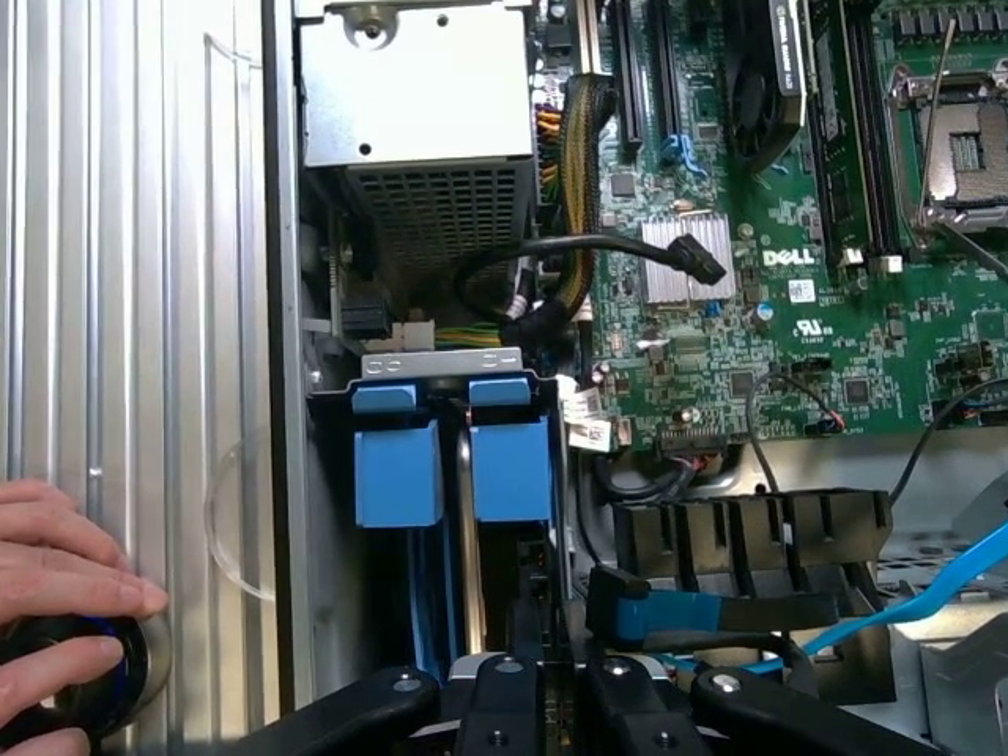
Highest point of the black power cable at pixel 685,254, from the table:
8.9 cm
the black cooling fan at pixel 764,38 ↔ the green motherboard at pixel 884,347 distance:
16.4 cm
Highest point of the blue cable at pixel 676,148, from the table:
3.1 cm
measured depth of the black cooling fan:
26.7 cm
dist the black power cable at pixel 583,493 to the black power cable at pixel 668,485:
4.3 cm
